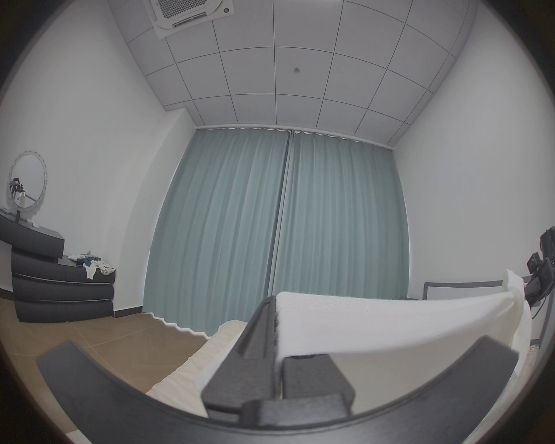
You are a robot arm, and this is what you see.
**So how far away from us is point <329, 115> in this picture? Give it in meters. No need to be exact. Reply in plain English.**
1.7 meters from the camera.

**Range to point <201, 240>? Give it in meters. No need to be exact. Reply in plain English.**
It's about 1.6 meters away.

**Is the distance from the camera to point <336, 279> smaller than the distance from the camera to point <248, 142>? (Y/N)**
Y.

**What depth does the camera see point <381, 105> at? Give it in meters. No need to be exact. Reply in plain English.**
I'd say 1.3 meters.

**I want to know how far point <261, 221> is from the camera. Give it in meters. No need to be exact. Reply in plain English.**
It's roughly 1.7 meters from the lens.

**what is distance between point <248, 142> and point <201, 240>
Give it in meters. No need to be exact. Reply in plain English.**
Best guess: 1.5 meters.

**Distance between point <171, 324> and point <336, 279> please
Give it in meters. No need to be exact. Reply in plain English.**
I get 2.0 meters.

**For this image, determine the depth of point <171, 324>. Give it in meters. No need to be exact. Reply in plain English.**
It's 1.3 meters away.

